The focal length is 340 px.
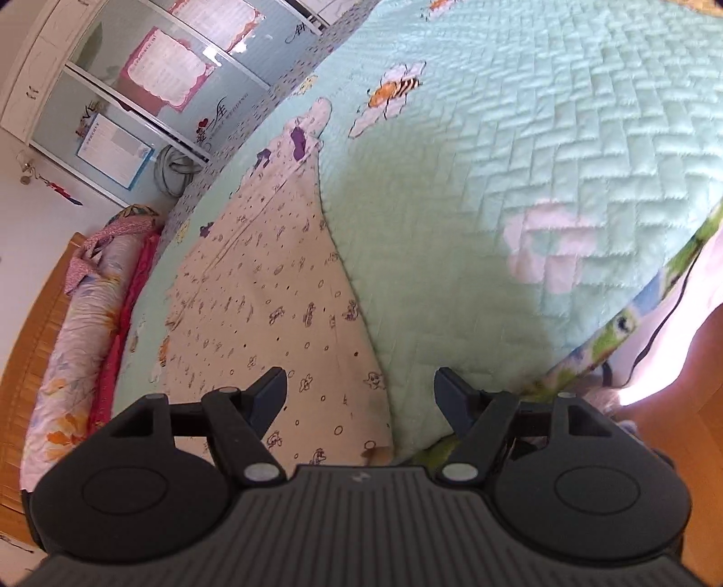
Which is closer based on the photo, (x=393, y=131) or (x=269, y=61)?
(x=393, y=131)

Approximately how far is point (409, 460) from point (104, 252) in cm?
156.1

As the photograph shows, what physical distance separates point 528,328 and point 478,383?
0.033 m

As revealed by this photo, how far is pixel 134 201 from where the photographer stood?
2202mm

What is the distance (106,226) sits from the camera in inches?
51.18

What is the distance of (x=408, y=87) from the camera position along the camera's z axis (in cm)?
32.8

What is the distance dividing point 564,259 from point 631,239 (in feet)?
0.116

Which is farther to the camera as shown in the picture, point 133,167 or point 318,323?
point 133,167

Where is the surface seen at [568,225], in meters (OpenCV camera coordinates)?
(0.098, -0.034, 0.139)

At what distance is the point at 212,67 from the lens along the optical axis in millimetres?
1768

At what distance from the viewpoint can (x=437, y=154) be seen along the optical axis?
0.774 ft

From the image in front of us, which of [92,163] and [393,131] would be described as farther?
[92,163]

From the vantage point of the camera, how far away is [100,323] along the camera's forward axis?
94.0 cm

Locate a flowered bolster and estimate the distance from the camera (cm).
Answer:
(86, 325), 88.5 cm

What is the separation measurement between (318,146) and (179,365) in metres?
0.364

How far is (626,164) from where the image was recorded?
4.85 inches

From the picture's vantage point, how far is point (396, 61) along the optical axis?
0.401 metres

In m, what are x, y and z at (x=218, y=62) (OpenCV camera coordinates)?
(-1.004, -1.610, 1.759)

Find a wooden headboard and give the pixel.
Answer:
(32, 343)
